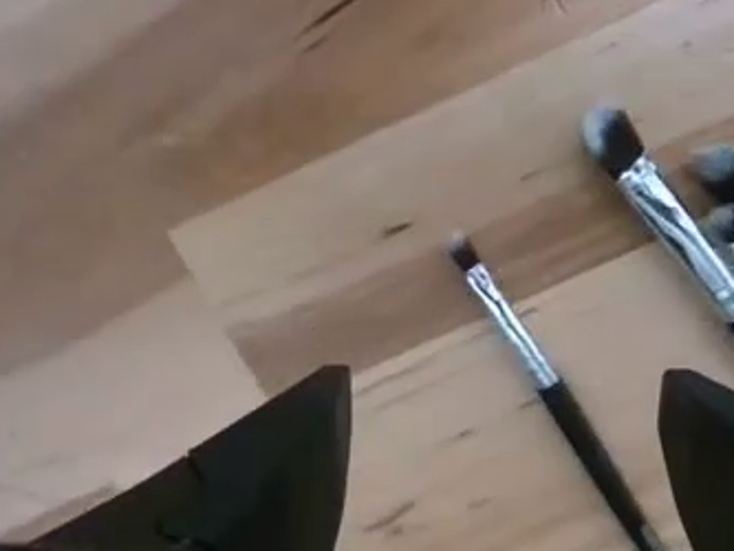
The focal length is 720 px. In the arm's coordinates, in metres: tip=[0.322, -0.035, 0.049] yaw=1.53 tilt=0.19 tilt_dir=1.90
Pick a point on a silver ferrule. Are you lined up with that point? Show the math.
Silver ferrule: at (649, 197)
Spot straight below the gripper: (448, 317)
Offset right in the picture ≈ 0.040 m
Offset up in the picture ≈ 0.026 m
Picture right, in the arm's axes = (cos(yaw), sin(yaw)) = (cos(1.53), sin(1.53)) = (0.041, 0.999)
Picture up, in the arm's axes = (-sin(yaw), cos(yaw)) = (-0.999, 0.041)
Move = offset right · picture right + offset up · picture up = 0.040 · (0.041, 0.999) + 0.026 · (-0.999, 0.041) = (-0.024, 0.041) m
Target = tip + move = (0.322, -0.035) + (-0.024, 0.041) = (0.298, 0.006) m
Length of the move = √((-0.024)² + 0.041²) = 0.048 m
Lined up (within 0.02 m)? 0.048 ≥ 0.02, so no
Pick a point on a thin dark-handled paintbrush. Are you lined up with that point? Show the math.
Thin dark-handled paintbrush: at (560, 406)
Spot straight below the gripper: (448, 317)
Offset right in the picture ≈ 0.025 m
Offset up in the picture ≈ -0.022 m
Picture right, in the arm's axes = (cos(yaw), sin(yaw)) = (cos(1.53), sin(1.53)) = (0.041, 0.999)
Picture up, in the arm's axes = (-sin(yaw), cos(yaw)) = (-0.999, 0.041)
Move = offset right · picture right + offset up · picture up = 0.025 · (0.041, 0.999) + (-0.022) · (-0.999, 0.041) = (0.023, 0.024) m
Target = tip + move = (0.322, -0.035) + (0.023, 0.024) = (0.345, -0.011) m
Length of the move = √(0.023² + 0.024²) = 0.033 m
Lined up (within 0.02 m)? 0.033 ≥ 0.02, so no
